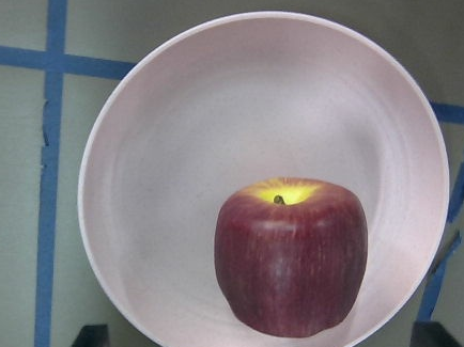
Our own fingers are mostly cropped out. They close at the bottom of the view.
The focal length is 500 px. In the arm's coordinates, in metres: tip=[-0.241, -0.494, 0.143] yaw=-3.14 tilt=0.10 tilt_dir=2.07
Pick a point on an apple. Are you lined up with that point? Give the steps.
Apple: pixel (291, 238)
Spot straight below the gripper: (243, 256)
Gap right in the image ≈ 0.021 m
Gap up in the image ≈ 0.010 m
Image right, in the arm's axes = (cos(yaw), sin(yaw)) = (cos(-3.14), sin(-3.14)) = (-1.000, -0.002)
Image up, in the arm's axes = (-sin(yaw), cos(yaw)) = (0.002, -1.000)
Move = gap right * image right + gap up * image up = 0.021 * (-1.000, -0.002) + 0.010 * (0.002, -1.000) = (-0.021, -0.010) m
New position = tip + move = (-0.241, -0.494) + (-0.021, -0.010) = (-0.262, -0.504) m
Distance to move = sqrt((-0.021)^2 + (-0.010)^2) = 0.023 m
Lined up (within 0.02 m)? 0.023 >= 0.02, so no
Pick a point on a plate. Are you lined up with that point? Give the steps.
Plate: pixel (250, 97)
Spot straight below the gripper: (243, 256)
Gap right in the image ≈ 0.008 m
Gap up in the image ≈ 0.066 m
Image right, in the arm's axes = (cos(yaw), sin(yaw)) = (cos(-3.14), sin(-3.14)) = (-1.000, -0.002)
Image up, in the arm's axes = (-sin(yaw), cos(yaw)) = (0.002, -1.000)
Move = gap right * image right + gap up * image up = 0.008 * (-1.000, -0.002) + 0.066 * (0.002, -1.000) = (-0.008, -0.066) m
New position = tip + move = (-0.241, -0.494) + (-0.008, -0.066) = (-0.249, -0.560) m
Distance to move = sqrt((-0.008)^2 + (-0.066)^2) = 0.066 m
Lined up (within 0.02 m)? 0.066 >= 0.02, so no
